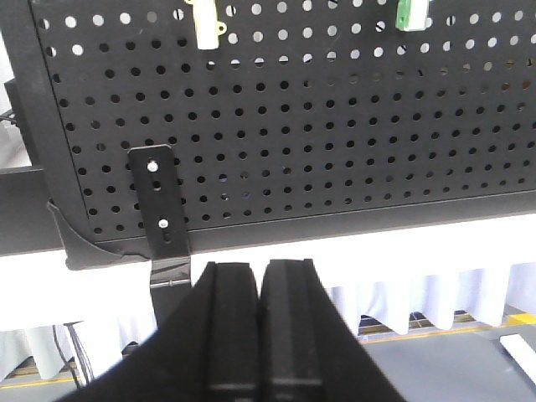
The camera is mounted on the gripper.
the black bracket at (153, 169) long side ... 100 millimeters
object width the black bracket at (153, 169) ... 29 millimeters
